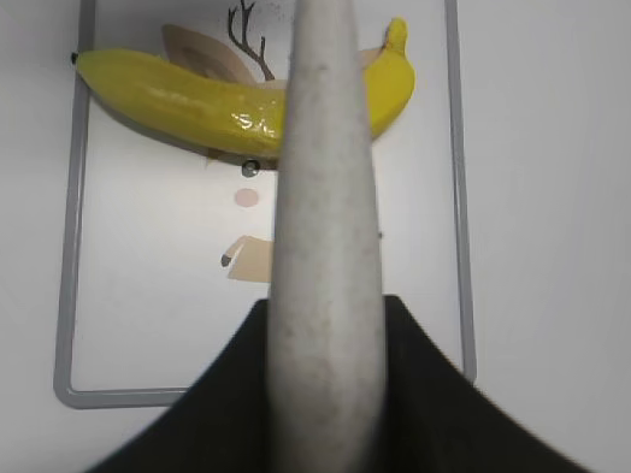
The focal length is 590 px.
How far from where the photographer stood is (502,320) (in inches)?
13.74

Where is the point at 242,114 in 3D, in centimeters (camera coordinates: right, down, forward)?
(-3.8, -6.4, 30.8)

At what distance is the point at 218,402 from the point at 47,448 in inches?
10.52

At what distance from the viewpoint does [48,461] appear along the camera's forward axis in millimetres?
304

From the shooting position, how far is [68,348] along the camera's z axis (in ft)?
1.010

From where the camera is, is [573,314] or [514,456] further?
[573,314]

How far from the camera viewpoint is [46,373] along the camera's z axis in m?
0.310

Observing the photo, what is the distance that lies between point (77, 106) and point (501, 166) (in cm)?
25.0

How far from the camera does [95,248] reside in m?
0.318

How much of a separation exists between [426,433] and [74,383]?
27.4 centimetres

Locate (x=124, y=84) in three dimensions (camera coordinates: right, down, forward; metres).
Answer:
(-0.097, -0.077, 0.303)

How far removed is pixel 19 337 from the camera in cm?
31.1

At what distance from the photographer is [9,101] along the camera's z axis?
327 mm

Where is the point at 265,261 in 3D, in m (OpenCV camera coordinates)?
(-0.028, 0.014, 0.329)

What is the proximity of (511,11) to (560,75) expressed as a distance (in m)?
0.053

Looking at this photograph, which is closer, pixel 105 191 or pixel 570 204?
pixel 105 191

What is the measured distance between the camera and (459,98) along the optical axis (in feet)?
1.192

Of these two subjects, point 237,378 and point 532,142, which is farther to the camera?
point 532,142

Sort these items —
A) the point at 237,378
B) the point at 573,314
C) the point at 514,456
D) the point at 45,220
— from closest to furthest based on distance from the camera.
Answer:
1. the point at 514,456
2. the point at 237,378
3. the point at 45,220
4. the point at 573,314

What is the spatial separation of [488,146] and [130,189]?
21.4 cm

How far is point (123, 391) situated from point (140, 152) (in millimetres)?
127

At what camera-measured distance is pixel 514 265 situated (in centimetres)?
35.5

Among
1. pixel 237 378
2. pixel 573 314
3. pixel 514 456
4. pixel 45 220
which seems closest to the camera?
pixel 514 456
